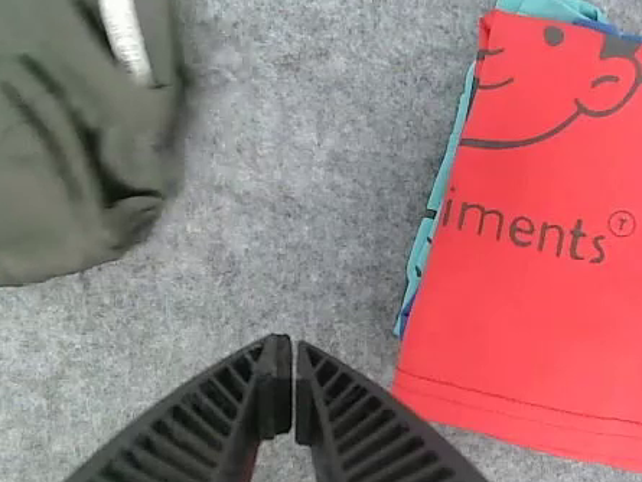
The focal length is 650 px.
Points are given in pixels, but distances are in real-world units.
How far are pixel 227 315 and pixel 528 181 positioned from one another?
5.65 inches

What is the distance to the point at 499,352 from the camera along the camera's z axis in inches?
10.38

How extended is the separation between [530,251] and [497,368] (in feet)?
0.17

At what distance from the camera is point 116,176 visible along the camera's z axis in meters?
0.28

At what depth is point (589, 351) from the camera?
0.27 meters

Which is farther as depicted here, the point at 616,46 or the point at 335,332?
the point at 335,332

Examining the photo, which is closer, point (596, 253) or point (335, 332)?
point (596, 253)

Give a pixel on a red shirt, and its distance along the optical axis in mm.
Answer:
(582, 263), 271 mm

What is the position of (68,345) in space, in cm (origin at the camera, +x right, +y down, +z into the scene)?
(-10.9, 4.5, 28.3)

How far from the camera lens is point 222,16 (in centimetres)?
30.2

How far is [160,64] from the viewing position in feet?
0.96

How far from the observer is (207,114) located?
0.30 m

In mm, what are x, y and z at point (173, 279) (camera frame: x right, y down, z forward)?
(-66, 17, 291)

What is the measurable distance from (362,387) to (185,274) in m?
0.19

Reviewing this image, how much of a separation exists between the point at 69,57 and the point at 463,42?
182 mm

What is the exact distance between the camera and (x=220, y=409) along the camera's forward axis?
0.11 m

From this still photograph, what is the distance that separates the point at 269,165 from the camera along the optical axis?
301 mm
